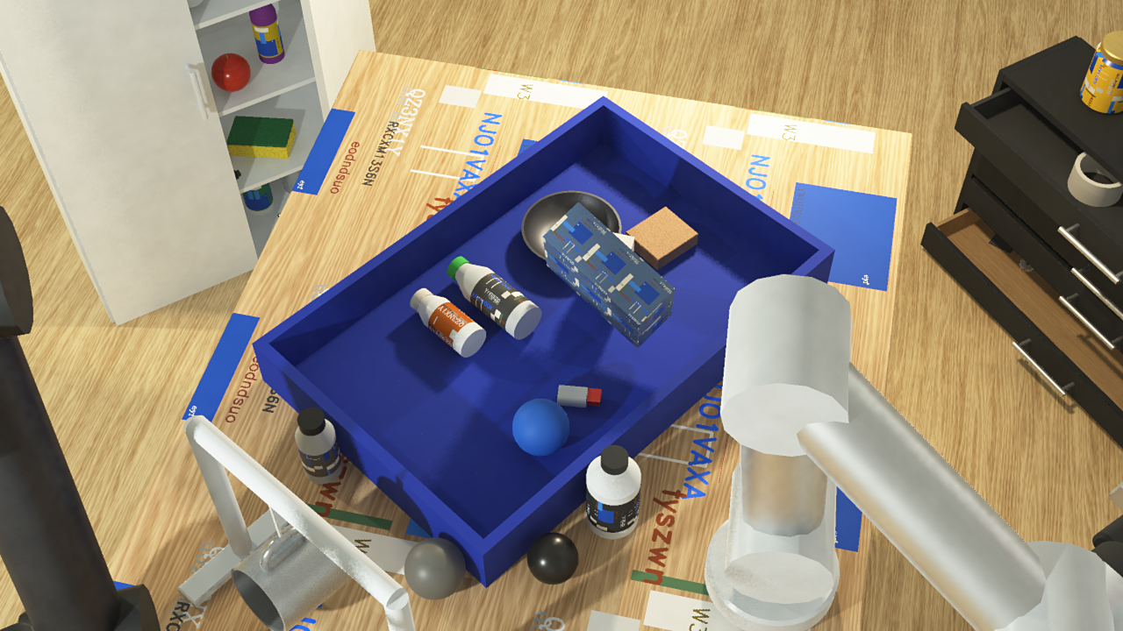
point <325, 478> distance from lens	160 cm
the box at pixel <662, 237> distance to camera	181 cm
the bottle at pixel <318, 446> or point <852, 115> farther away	point <852, 115>
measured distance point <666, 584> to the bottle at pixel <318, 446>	42 cm
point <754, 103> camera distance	304 cm
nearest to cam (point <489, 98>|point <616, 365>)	point <616, 365>
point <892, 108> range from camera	303 cm
